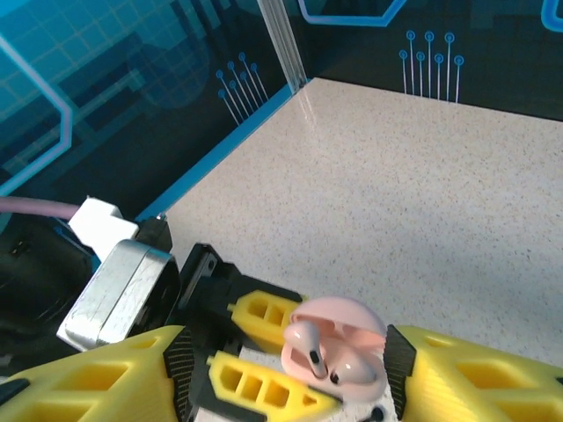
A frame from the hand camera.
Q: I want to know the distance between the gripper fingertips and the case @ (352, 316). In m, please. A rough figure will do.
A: That's about 0.07 m.
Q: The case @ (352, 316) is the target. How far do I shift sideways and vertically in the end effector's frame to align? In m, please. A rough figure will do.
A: It's 0.03 m right and 0.04 m down.
